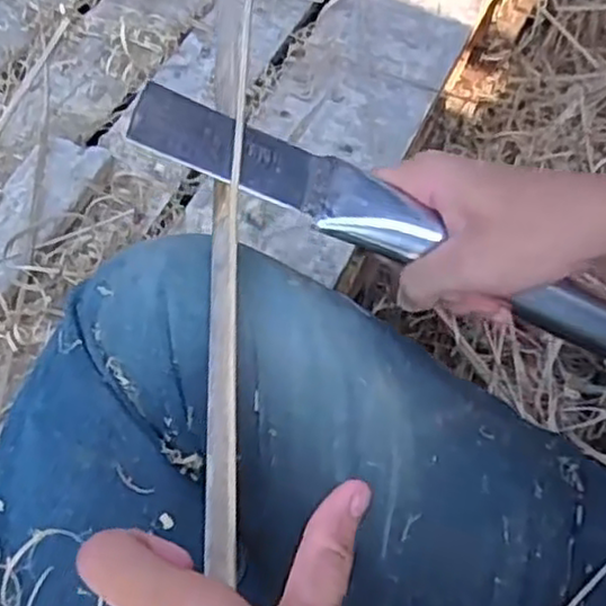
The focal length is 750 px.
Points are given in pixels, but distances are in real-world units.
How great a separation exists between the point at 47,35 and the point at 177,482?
1.410 ft

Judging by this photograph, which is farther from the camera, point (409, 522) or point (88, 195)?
point (88, 195)

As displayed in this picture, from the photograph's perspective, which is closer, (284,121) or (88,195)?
(88,195)

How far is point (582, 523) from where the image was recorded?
399 mm

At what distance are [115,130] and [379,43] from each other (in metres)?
0.239

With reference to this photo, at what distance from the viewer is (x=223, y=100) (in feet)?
1.192

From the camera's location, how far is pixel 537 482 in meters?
0.396

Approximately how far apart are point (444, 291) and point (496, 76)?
51.4 cm

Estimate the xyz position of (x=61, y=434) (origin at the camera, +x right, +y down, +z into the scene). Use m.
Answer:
(-0.105, 0.057, 0.322)

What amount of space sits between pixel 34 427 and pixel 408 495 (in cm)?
17.2

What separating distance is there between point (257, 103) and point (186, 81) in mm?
63

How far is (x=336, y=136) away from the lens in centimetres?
57.7

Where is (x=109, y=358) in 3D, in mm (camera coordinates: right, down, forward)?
(-85, 24, 324)

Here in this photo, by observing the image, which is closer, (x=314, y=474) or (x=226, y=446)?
(x=226, y=446)

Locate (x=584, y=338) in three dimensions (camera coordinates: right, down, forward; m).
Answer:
(0.143, 0.017, 0.403)

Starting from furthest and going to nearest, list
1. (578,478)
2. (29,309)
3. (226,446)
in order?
(29,309), (578,478), (226,446)

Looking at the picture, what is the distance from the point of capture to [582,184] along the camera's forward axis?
355 mm

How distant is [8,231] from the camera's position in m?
0.489

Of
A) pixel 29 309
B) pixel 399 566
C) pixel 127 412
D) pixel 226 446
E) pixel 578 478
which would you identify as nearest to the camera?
pixel 226 446

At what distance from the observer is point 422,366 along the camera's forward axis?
390 mm

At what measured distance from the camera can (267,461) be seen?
0.333 meters

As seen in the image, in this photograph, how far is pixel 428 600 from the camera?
0.366 meters

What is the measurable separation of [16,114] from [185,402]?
342 millimetres
